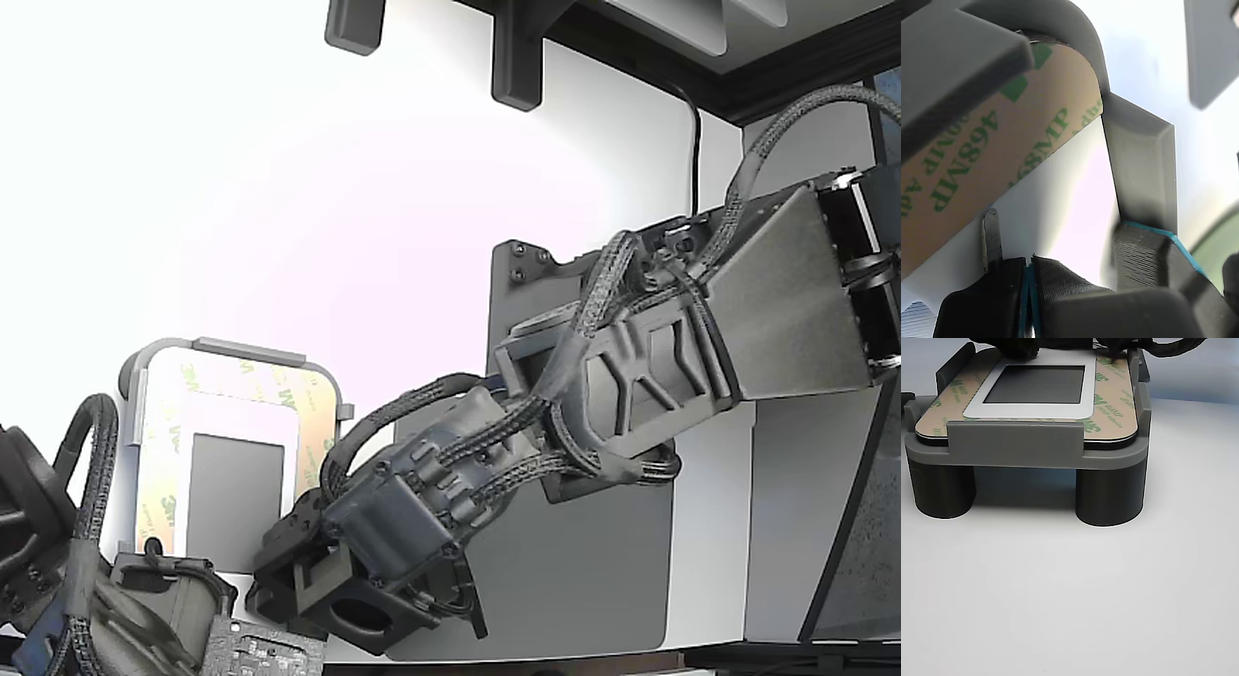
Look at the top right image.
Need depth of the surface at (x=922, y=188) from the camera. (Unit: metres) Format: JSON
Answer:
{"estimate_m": 0.09}
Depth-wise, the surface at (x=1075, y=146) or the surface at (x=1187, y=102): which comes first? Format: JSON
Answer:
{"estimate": "surface at (x=1075, y=146)"}
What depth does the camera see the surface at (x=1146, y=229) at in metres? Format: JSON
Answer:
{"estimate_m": 0.14}
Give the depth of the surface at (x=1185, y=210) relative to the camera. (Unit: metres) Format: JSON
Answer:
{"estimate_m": 0.45}
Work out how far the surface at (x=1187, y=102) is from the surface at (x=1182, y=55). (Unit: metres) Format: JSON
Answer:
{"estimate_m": 0.05}
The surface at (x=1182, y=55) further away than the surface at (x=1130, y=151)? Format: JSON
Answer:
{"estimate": true}
